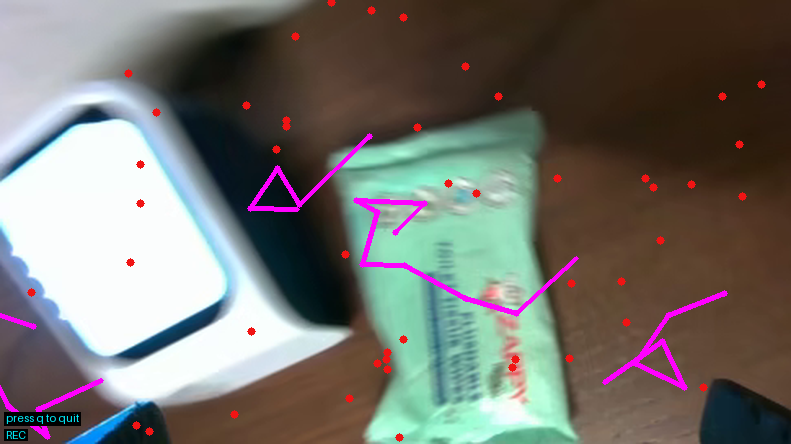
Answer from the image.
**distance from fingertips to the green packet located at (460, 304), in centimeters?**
~12.7cm.

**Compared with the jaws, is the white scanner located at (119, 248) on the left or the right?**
Left.

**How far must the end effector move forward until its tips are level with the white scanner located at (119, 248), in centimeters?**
~10.2cm.

